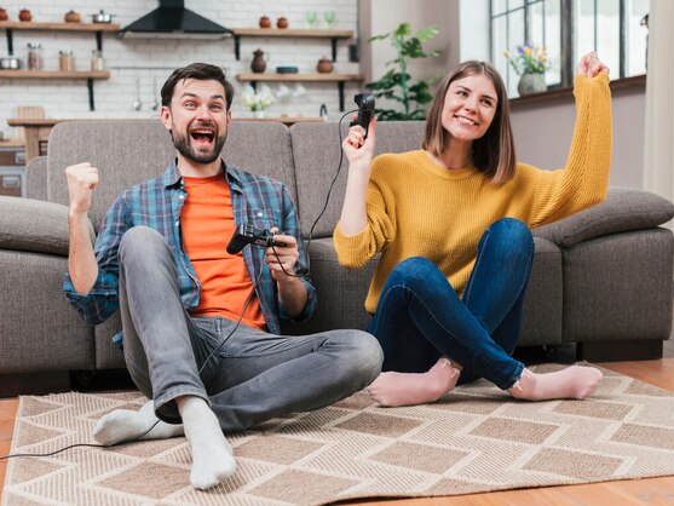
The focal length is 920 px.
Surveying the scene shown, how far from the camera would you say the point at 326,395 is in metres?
1.89

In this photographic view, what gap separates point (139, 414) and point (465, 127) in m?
0.97

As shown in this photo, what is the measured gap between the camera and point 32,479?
5.38ft

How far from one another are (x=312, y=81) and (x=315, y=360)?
6.02m

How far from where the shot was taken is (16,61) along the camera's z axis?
6.97 m

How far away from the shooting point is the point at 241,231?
6.38 ft

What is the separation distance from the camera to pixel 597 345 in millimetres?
2701

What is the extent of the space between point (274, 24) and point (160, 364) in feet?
20.6

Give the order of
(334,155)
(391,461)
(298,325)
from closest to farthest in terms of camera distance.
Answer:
(391,461), (298,325), (334,155)

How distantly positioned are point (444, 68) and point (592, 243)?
465 centimetres

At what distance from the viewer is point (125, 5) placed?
727 cm

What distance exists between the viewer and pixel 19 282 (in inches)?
90.8

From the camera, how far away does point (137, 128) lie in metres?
2.92

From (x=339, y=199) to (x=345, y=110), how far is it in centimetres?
511

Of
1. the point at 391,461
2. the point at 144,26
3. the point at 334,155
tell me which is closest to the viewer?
the point at 391,461

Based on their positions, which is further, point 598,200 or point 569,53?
point 569,53

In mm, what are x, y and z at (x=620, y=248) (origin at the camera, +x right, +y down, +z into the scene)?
(821, -12, 2659)

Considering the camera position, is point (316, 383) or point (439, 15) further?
point (439, 15)

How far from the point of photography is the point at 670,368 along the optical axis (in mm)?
2589

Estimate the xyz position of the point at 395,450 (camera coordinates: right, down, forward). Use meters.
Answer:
(0.11, 0.38, 1.77)

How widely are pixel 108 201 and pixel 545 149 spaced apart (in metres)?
3.58

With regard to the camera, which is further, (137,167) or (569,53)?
(569,53)

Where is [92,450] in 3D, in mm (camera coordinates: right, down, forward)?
(-479, 388, 1811)
